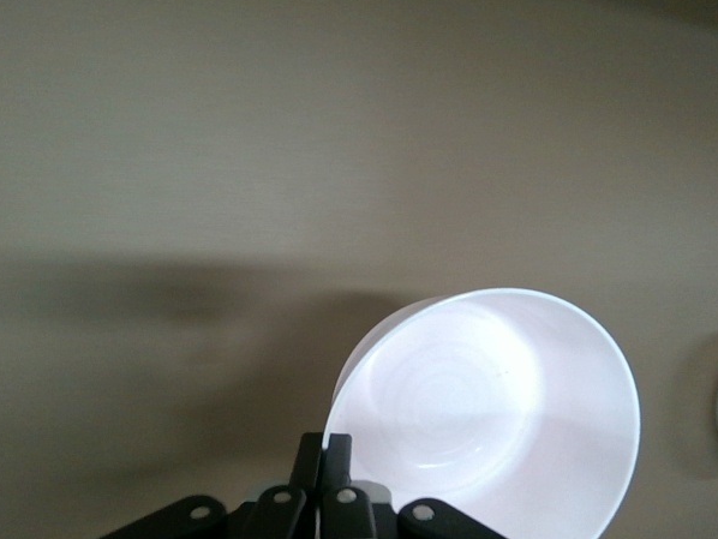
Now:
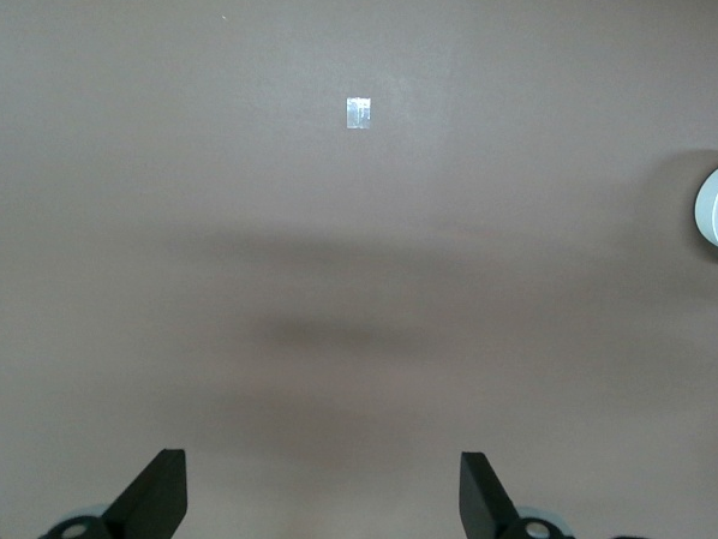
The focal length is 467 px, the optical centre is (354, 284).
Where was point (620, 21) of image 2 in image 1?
[616, 187]
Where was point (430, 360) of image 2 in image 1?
out of view
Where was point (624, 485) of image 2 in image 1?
out of view
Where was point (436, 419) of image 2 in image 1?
out of view
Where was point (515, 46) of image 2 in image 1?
[479, 229]
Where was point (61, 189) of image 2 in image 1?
out of view
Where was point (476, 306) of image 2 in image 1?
out of view
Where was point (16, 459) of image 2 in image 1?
out of view
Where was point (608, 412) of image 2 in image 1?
out of view
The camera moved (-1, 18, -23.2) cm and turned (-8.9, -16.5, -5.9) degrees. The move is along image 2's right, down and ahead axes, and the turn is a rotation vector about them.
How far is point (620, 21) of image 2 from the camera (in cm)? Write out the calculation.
In image 1: (616, 187)
Lens distortion: small
With the camera's turn undone = (616, 187) rotated by (8.9, 16.5, 5.9) degrees = (872, 116)
Parallax in x = 872 − 620 = 252 px
Pixels from centre = 872 − 354 = 518 px
Depth = (focal length × move right − pixels from centre × move ahead) ÷ parallax = (467 × (-1) − 518 × (-23.2)) ÷ 252 = (-467 − (-12017.6)) ÷ 252 = 11550.6 ÷ 252 = 45.8 cm
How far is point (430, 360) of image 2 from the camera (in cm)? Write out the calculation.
In image 1: out of view, so can't triangulate
Estimated depth ≈ 56.6 cm
